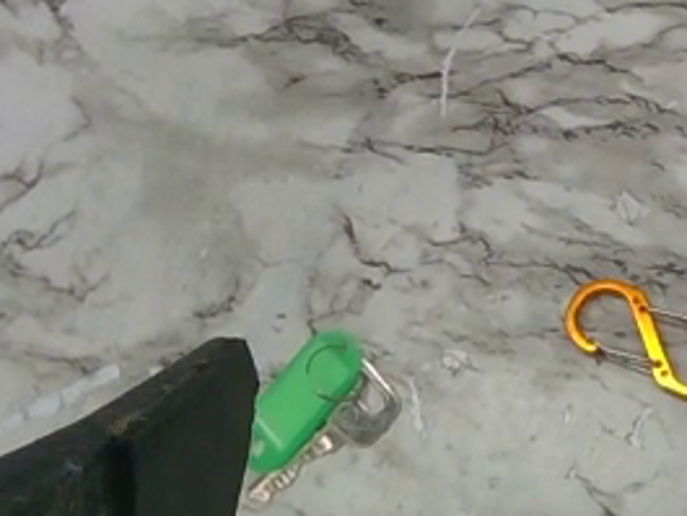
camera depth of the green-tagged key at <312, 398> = 31.0 cm.
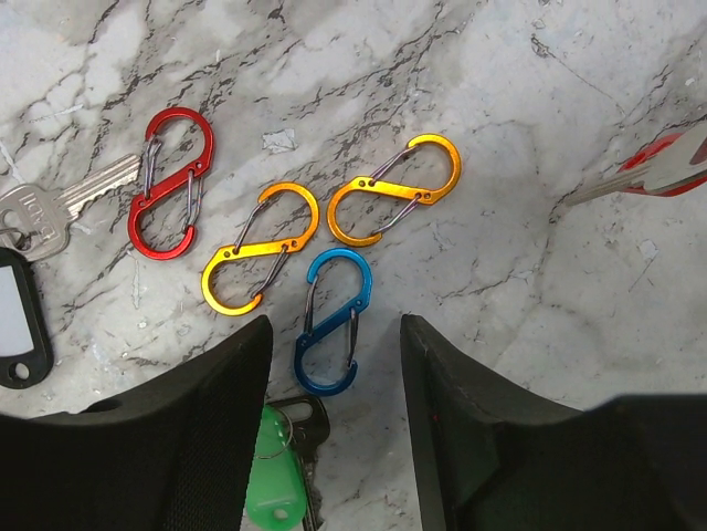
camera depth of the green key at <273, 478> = 15.1 cm.
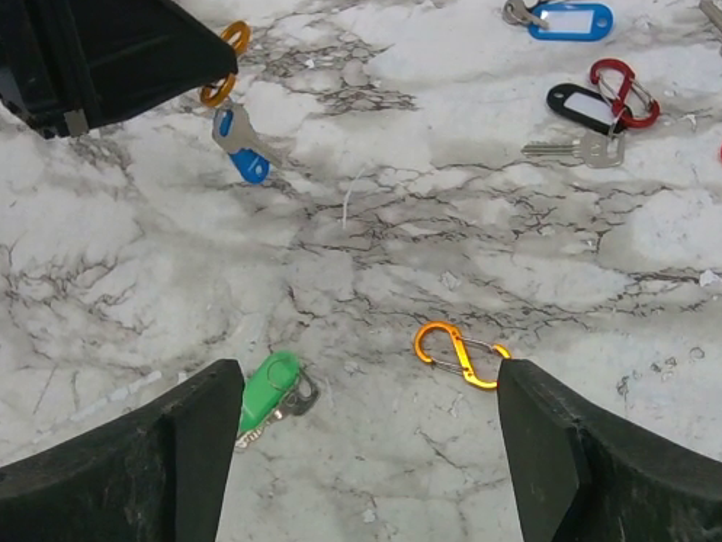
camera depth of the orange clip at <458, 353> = 27.4 cm.
